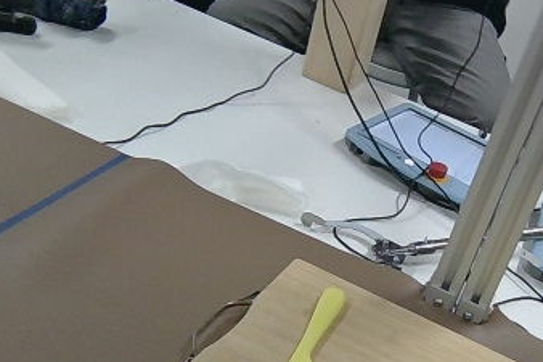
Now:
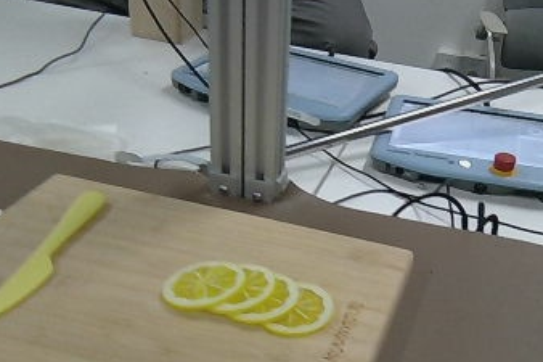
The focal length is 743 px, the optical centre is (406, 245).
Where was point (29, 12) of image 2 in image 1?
[213, 31]
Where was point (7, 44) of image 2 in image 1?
[193, 64]
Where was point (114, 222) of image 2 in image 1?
[355, 325]
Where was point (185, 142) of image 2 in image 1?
[358, 209]
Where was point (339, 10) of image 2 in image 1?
[493, 88]
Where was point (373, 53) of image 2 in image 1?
hidden
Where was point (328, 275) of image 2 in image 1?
out of view
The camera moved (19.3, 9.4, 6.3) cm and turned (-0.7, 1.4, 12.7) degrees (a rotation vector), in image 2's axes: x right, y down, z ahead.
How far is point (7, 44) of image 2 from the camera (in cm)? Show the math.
In image 1: (193, 64)
Lens distortion: small
With the camera's turn undone = (193, 64) rotated by (0.7, -1.4, -12.7) degrees = (137, 107)
Disparity in x = 137 - 7 = 130 px
Pixels from centre = 137 - 406 = -269 px
Depth = (focal length * move right - pixels from centre * move ahead) / disparity = (743 * 19.3 - (-269) * 6.3) / 130 = (14339.9 - (-1694.7)) / 130 = 16034.6 / 130 = 123.3 cm
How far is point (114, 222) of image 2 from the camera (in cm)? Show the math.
In image 1: (355, 325)
Lens distortion: small
With the camera's turn undone = (355, 325) rotated by (0.7, -1.4, -12.7) degrees = (355, 327)
Disparity in x = 355 - 114 = 241 px
Pixels from centre = 355 - 406 = -51 px
Depth = (focal length * move right - pixels from centre * move ahead) / disparity = (743 * 19.3 - (-51) * 6.3) / 241 = (14339.9 - (-321.3)) / 241 = 14661.2 / 241 = 60.8 cm
